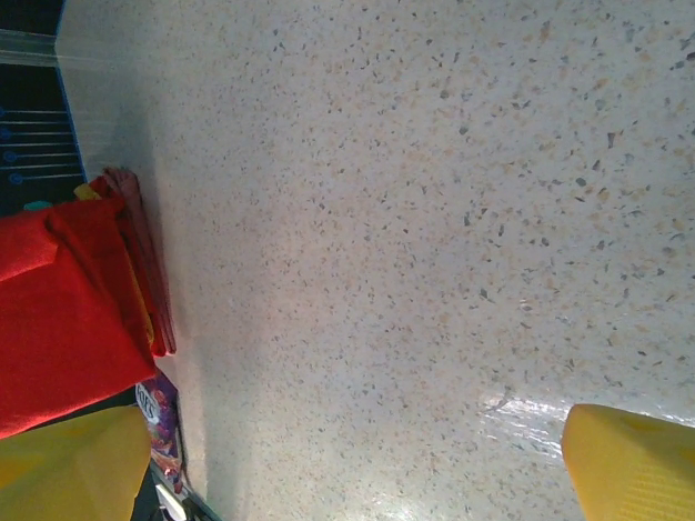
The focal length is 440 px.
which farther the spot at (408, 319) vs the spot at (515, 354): The spot at (408, 319).
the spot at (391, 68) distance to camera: 196mm.
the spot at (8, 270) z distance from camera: 404mm.
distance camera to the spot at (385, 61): 198mm.
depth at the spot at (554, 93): 146mm.
